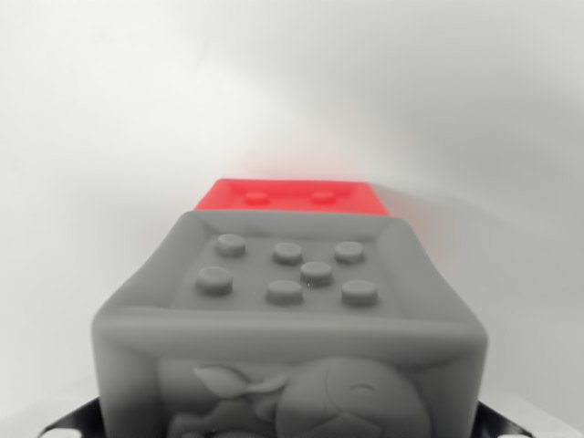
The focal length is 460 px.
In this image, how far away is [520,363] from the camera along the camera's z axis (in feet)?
0.606

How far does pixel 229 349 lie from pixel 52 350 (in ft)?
0.486

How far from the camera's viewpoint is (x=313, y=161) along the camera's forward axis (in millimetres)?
162

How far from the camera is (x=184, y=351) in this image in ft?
0.223

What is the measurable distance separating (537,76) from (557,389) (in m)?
0.123

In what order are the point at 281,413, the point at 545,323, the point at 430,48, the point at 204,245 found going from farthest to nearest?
the point at 545,323
the point at 430,48
the point at 204,245
the point at 281,413

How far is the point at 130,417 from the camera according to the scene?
0.074 metres

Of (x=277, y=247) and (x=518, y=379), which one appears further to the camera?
(x=518, y=379)

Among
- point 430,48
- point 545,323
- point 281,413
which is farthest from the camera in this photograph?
point 545,323

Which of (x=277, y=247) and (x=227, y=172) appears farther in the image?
(x=227, y=172)

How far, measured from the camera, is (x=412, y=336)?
0.223 feet

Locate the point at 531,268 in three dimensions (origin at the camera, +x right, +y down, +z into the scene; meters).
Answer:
(0.087, 0.018, 0.174)

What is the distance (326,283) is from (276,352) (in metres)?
0.018

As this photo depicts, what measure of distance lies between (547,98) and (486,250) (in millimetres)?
56

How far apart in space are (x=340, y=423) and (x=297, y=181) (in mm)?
104

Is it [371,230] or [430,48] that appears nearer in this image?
[371,230]

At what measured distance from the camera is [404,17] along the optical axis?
0.492 ft

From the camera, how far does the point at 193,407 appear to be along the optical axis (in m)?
0.072

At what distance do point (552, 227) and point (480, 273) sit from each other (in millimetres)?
30

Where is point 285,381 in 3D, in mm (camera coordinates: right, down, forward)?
(-2, 24, 70)

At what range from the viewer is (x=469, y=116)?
15.8 centimetres

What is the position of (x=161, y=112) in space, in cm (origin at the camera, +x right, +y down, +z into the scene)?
(-4.7, -3.7, 15.8)

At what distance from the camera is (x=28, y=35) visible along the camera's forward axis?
0.152m
